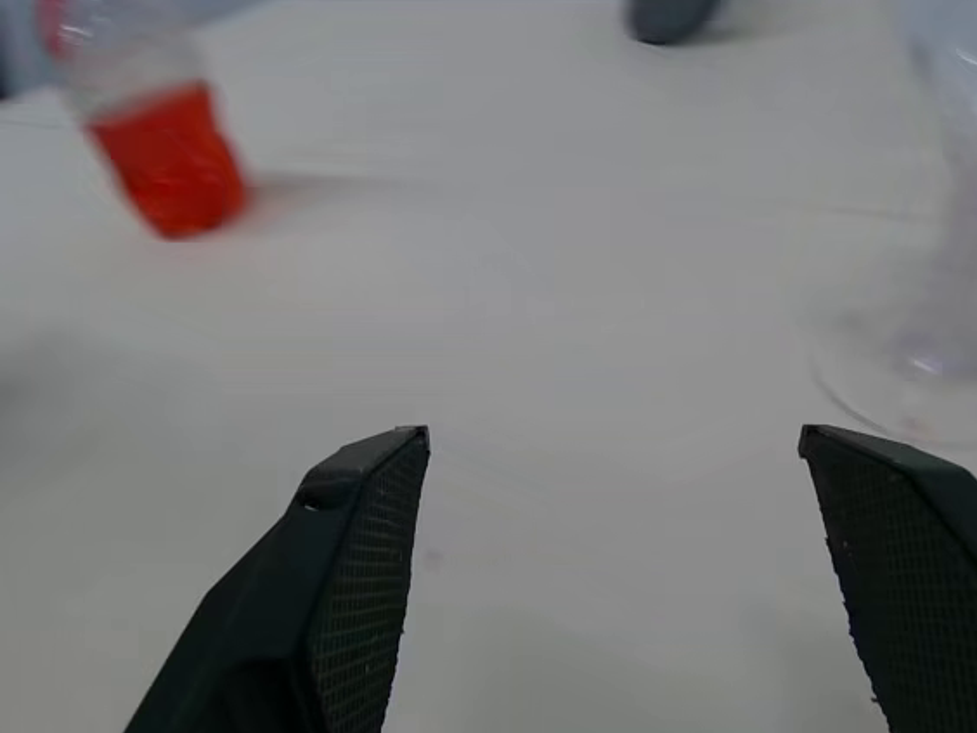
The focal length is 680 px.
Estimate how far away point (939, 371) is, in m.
0.224
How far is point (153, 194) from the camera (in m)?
0.346
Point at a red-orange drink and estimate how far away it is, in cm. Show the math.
Pixel: (179, 174)
Edge pixels: (145, 101), (198, 233)
Size in pixels = √((198 − 145)² + (233 − 101)²) = 142 px
Physical size ≈ 6.8 cm
Distance from the camera = focal length × physical size / size in pixels = 680 × 6.8 / 142 = 32.6 cm
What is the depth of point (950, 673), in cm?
6.7
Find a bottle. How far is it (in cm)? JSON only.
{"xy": [122, 47], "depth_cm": 30.9}
